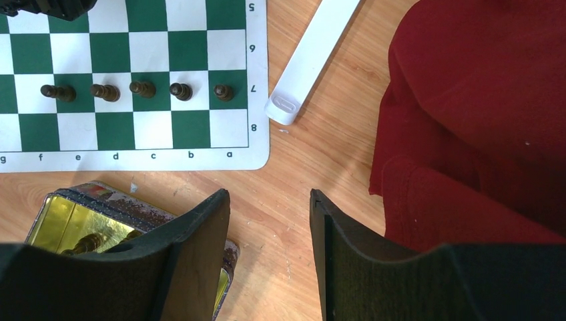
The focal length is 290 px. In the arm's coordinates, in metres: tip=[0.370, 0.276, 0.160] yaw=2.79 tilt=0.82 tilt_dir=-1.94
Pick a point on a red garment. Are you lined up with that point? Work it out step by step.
Red garment: pixel (480, 114)
Where the gripper would land if lowered straight down: (272, 172)
Gap right in the picture ≈ 0.107 m
Gap up in the picture ≈ 0.042 m
Picture right, in the arm's axes = (cos(yaw), sin(yaw)) = (cos(2.79), sin(2.79)) = (-0.939, 0.344)
Picture up, in the arm's axes = (-sin(yaw), cos(yaw)) = (-0.344, -0.939)
Move = gap right × picture right + gap up × picture up = 0.107 × (-0.939, 0.344) + 0.042 × (-0.344, -0.939) = (-0.115, -0.003) m
New position = tip + move = (0.370, 0.276) + (-0.115, -0.003) = (0.255, 0.273) m
Distance to move = √((-0.115)² + (-0.003)²) = 0.115 m
Lined up (within 0.02 m)? 0.115 ≥ 0.02, so no
